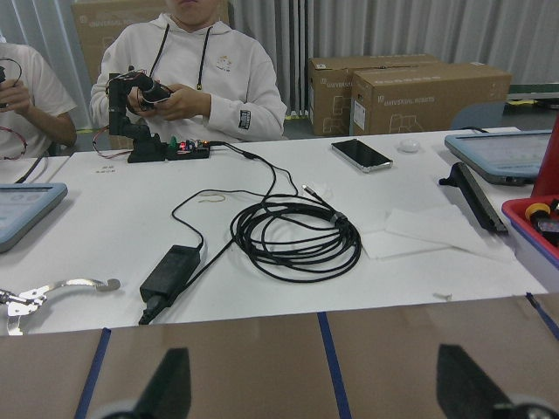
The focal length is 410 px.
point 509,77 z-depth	251.5 cm
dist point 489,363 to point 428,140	74.4 cm
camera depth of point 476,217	73.7 cm
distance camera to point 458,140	96.4 cm
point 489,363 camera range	39.9 cm
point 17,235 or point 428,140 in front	point 17,235
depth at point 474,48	318.0 cm
